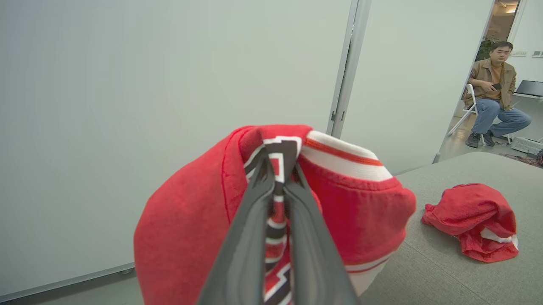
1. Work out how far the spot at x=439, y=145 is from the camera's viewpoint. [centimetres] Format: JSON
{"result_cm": 126.8}
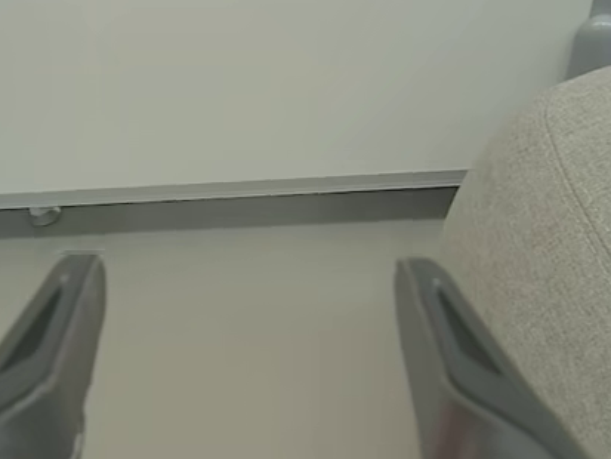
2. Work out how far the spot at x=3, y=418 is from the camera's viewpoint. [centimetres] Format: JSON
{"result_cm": 7.7}
